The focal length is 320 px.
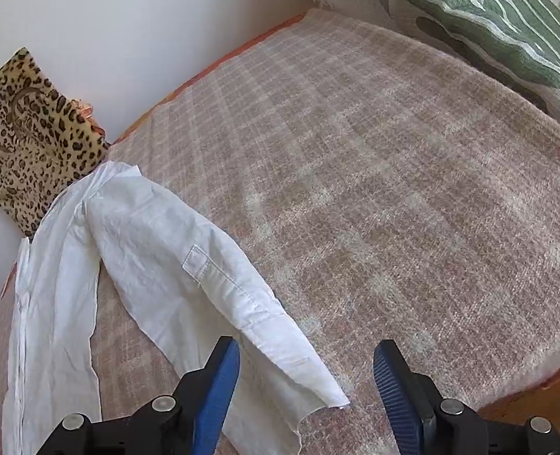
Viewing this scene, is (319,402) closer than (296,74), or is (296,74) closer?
(319,402)

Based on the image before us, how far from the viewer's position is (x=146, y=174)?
1.327 feet

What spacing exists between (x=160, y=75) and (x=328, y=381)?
0.694 meters

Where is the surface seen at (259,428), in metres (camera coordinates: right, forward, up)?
(-0.014, 0.161, -0.118)

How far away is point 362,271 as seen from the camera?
185 mm

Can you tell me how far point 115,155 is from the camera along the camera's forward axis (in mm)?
521

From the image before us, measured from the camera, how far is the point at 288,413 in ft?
0.465

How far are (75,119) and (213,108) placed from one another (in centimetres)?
35.9

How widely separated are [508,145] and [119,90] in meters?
0.715

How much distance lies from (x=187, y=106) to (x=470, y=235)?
1.473 feet

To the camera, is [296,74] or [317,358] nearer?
[317,358]

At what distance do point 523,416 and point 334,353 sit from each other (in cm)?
41.9

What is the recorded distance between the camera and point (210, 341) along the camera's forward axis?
0.208 meters

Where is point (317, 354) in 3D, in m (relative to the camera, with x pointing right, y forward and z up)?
(0.021, 0.170, -0.072)

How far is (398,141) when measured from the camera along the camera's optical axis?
0.228 meters

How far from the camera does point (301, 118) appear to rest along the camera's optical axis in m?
0.302

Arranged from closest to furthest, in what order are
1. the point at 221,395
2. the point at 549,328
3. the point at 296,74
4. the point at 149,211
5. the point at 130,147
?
1. the point at 221,395
2. the point at 549,328
3. the point at 149,211
4. the point at 296,74
5. the point at 130,147

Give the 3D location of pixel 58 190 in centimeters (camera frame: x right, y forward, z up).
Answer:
(-50.5, 59.8, 9.8)

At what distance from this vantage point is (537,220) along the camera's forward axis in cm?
14.5

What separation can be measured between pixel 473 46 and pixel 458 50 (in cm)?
3.4

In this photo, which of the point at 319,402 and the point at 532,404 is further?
the point at 532,404

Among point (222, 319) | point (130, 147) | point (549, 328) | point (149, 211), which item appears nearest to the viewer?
point (549, 328)

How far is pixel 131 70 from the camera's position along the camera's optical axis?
585mm
